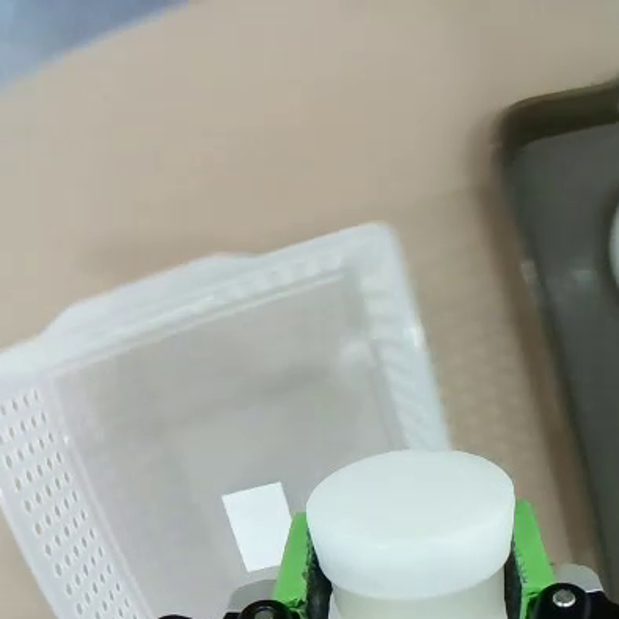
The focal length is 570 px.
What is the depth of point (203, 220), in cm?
28.8
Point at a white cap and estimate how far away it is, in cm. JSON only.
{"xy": [409, 525], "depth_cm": 12.4}
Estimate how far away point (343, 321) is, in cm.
30.6
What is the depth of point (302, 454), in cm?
31.7
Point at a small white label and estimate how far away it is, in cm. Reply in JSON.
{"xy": [258, 514], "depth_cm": 31.9}
